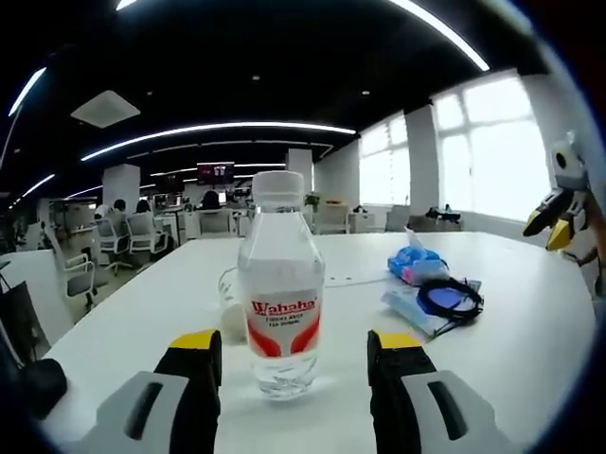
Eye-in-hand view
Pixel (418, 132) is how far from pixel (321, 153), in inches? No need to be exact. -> They're about 149 in apart.
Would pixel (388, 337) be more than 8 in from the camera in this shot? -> no
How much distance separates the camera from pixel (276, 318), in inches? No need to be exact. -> It's about 4 in away.
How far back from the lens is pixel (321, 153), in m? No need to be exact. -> I'd estimate 6.04 m.
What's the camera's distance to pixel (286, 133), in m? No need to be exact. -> Maybe 4.79 m.
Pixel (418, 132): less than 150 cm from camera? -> no
